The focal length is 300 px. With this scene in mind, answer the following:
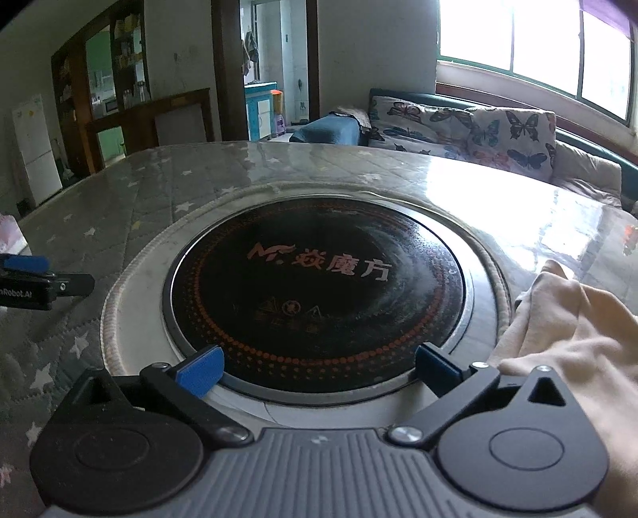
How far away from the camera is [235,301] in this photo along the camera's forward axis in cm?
19.0

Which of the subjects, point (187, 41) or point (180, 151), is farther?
point (187, 41)

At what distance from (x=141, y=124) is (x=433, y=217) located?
6.528 feet

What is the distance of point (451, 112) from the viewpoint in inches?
52.98

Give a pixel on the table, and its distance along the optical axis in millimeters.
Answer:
(518, 199), 325 millimeters

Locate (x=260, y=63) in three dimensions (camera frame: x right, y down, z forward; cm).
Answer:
(-83.0, -298.1, 331.0)

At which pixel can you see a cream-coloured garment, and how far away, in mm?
(566,327), 124 mm

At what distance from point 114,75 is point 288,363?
3681 mm

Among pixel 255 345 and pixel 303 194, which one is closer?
pixel 255 345

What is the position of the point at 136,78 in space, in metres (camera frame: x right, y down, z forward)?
(-2.050, -2.214, 2.262)

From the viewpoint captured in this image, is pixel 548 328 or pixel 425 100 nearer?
pixel 548 328

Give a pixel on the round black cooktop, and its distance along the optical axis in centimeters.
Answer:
(315,279), 20.6 centimeters

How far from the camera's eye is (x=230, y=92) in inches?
77.07

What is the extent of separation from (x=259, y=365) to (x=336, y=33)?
2.07m

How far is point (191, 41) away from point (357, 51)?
1386mm

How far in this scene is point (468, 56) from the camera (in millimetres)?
1719

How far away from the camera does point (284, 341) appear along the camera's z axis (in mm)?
164

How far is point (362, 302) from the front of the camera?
0.19 m

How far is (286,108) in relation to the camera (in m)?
3.80

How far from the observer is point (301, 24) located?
3.06 m
